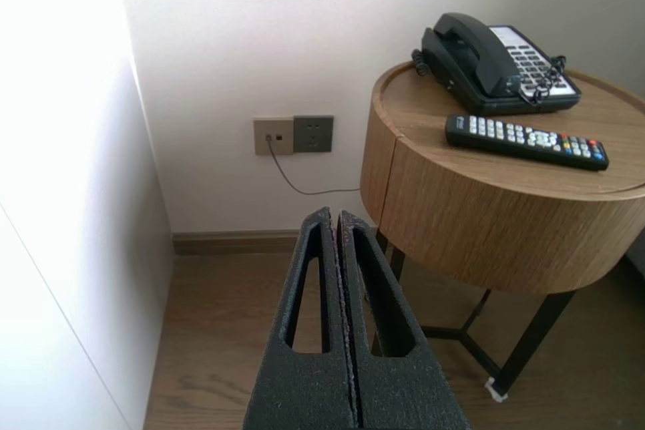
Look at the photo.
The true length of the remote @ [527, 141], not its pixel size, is 17.8 centimeters.
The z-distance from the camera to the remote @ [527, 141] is 49.3 centimeters.
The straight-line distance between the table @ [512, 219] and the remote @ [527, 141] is 9.7 centimeters.
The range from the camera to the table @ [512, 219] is 46.9 centimeters.
